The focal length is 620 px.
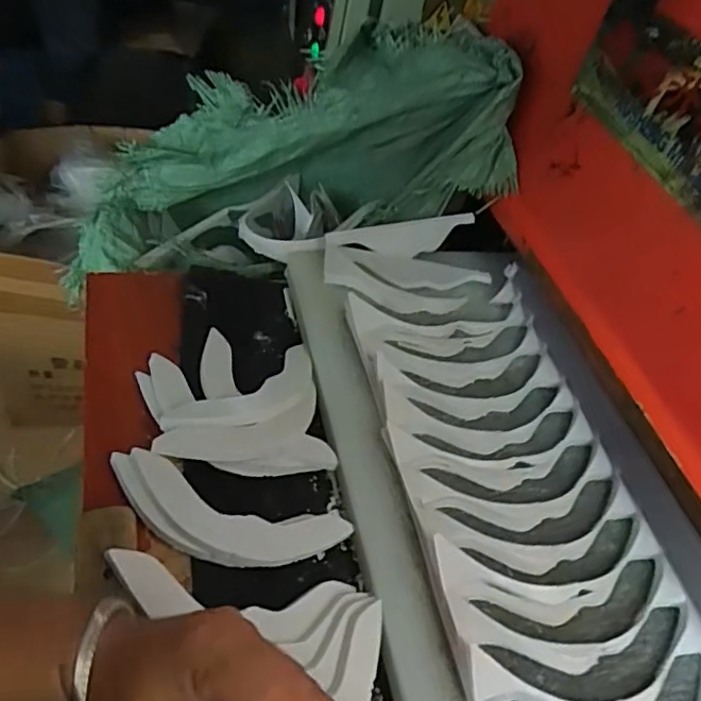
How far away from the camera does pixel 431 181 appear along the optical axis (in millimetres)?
733

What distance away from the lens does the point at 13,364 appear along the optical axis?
144.2 cm

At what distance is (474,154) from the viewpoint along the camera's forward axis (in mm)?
722

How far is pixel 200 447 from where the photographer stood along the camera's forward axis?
51.8 centimetres

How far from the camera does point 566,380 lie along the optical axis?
650 millimetres

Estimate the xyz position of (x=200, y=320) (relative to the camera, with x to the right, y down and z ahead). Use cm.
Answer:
(-15.9, -3.2, 65.7)

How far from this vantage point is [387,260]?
0.740 m

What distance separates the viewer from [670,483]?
0.533m

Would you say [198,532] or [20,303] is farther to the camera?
[20,303]

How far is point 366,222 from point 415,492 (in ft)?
1.168

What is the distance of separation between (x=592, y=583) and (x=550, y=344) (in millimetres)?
269

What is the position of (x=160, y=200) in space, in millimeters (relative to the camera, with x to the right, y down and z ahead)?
(-230, -182, 752)

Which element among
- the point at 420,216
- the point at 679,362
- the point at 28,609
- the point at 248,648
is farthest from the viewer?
the point at 420,216

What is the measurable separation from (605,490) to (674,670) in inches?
6.25

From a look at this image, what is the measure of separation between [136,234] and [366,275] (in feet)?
0.933

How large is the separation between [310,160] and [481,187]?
0.244 metres

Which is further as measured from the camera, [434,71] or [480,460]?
[434,71]

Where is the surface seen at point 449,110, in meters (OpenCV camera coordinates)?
(0.118, -0.284, 0.738)

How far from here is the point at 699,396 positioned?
1.692ft

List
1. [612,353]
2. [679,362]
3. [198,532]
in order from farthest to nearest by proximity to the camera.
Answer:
[612,353]
[679,362]
[198,532]

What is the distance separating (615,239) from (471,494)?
11.72 inches

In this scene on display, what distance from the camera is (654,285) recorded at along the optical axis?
1.832 feet
